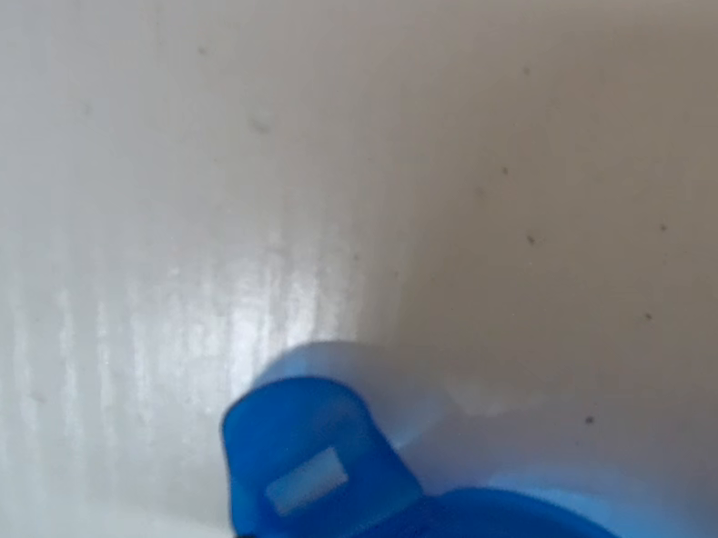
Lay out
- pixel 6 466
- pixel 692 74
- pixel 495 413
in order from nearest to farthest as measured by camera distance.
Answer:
pixel 692 74 → pixel 495 413 → pixel 6 466

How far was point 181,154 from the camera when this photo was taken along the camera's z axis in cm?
9.6

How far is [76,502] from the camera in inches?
4.86

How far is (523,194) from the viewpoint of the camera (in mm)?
86

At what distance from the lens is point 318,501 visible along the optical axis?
3.87 inches

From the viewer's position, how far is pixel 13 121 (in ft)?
0.329

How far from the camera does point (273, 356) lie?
0.347ft

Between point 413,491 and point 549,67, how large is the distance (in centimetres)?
6.3

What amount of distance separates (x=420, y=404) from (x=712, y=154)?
0.192 feet

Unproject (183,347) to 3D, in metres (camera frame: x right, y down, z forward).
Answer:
(-0.025, 0.011, 0.109)

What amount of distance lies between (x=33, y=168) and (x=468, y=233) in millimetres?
60

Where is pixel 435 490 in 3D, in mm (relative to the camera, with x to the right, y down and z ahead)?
(14, 35, 107)

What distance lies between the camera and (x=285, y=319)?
0.338 ft

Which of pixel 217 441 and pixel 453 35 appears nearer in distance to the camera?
pixel 453 35

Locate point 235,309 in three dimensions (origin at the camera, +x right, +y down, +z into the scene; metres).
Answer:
(-0.017, 0.005, 0.104)

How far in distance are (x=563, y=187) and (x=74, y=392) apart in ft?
0.270

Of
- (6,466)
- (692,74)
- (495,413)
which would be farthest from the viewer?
(6,466)

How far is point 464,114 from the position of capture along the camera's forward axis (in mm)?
84

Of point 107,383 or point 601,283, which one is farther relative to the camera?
point 107,383

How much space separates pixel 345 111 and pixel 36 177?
44 millimetres

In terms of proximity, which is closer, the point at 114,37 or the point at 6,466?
the point at 114,37

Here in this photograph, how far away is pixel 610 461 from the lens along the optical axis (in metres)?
0.096
